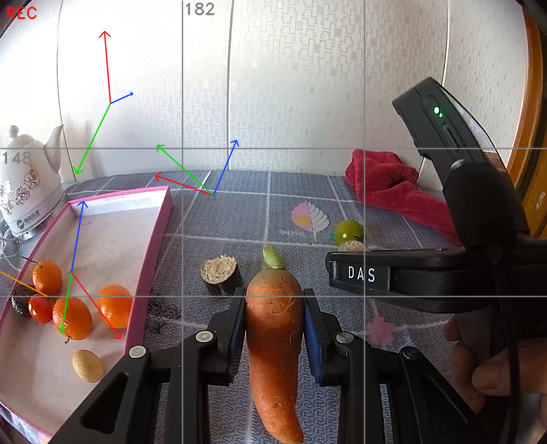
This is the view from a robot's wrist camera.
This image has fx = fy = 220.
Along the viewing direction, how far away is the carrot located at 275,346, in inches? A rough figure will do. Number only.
4
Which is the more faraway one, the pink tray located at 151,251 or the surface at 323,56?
surface at 323,56
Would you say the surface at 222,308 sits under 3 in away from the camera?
no
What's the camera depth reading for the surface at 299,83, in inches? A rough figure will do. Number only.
12
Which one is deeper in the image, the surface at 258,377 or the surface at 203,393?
surface at 258,377
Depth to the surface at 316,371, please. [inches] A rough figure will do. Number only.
3
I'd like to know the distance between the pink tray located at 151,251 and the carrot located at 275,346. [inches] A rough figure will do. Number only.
6
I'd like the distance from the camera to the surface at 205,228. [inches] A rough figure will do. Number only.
10
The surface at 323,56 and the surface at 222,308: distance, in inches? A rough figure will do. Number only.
15
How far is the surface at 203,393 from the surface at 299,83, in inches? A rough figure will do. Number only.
15
